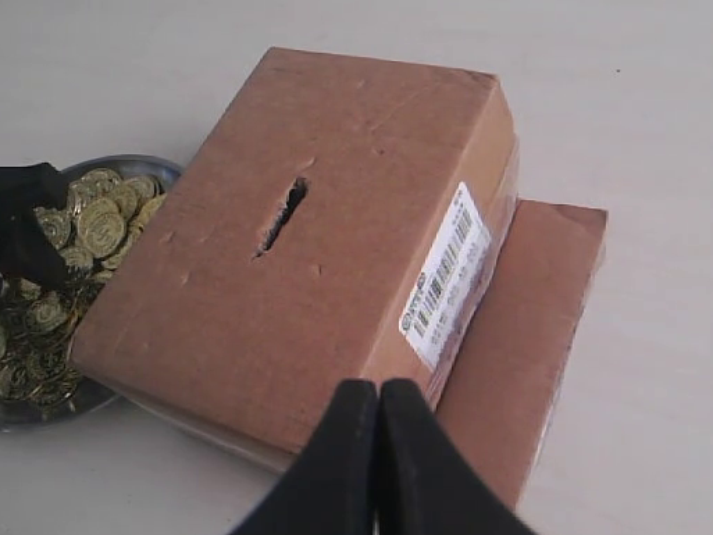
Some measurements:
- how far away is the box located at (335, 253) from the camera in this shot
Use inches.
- 11.3 in, roughly.
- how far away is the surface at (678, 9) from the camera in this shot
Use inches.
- 17.7 in, roughly.
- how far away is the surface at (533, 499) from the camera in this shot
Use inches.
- 12.5 in, roughly.
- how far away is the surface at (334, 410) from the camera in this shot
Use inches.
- 4.1 in, roughly.
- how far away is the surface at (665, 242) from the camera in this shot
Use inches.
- 14.4 in, roughly.
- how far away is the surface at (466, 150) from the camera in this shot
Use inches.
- 11.8 in, roughly.
